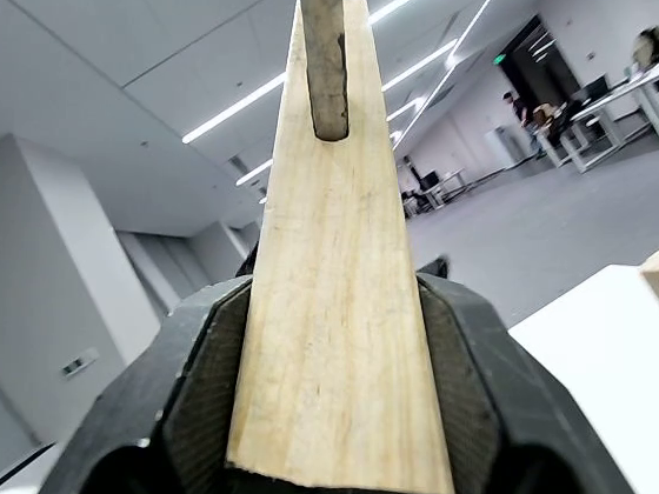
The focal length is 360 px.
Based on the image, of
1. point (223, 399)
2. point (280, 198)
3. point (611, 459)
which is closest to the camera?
point (611, 459)

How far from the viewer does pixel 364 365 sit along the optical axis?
2.81 inches

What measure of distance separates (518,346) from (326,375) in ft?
0.119

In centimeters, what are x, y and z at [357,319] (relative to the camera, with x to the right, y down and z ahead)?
(0.6, 1.6, 7.8)

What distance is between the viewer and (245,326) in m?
0.080

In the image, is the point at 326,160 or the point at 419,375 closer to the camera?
the point at 419,375

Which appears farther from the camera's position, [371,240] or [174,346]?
[371,240]

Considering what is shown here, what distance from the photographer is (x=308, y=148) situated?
10.9cm

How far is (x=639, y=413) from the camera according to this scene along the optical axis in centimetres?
36.9

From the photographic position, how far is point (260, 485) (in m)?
0.062

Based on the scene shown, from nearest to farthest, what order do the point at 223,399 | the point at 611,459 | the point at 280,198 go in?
the point at 611,459, the point at 223,399, the point at 280,198

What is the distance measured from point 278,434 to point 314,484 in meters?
0.010

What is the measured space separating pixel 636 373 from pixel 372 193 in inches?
20.19

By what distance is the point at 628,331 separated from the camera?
49.2cm

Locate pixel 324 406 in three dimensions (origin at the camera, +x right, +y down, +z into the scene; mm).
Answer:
(-1, 31, 68)

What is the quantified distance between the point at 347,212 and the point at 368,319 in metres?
0.031

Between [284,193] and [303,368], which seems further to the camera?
[284,193]

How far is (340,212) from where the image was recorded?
0.316ft

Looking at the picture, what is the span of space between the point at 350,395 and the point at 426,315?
2.5 centimetres

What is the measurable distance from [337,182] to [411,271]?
0.034m

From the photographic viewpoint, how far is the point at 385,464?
6.1cm

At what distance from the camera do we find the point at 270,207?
0.099m

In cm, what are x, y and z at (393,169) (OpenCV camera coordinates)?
(1.9, -2.2, 10.5)
